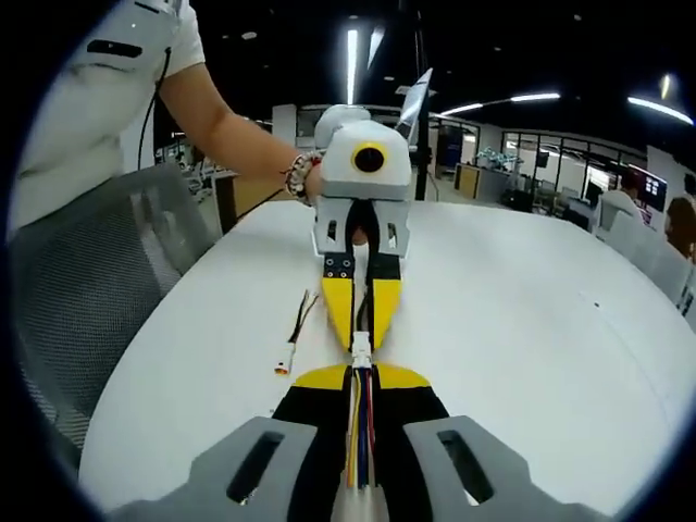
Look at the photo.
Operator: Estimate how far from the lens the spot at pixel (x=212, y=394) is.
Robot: 120 millimeters.
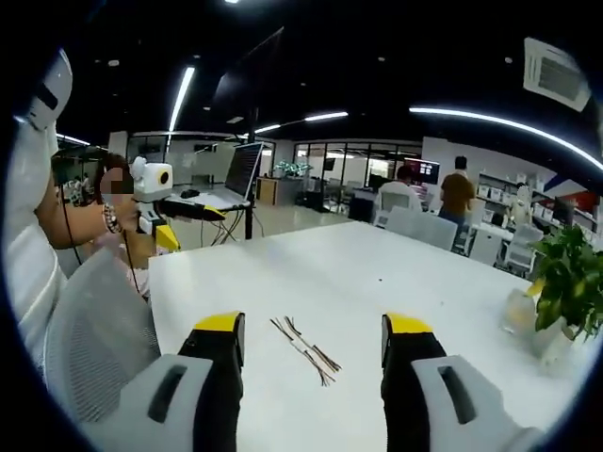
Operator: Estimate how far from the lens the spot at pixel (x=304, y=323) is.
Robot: 376 millimeters.
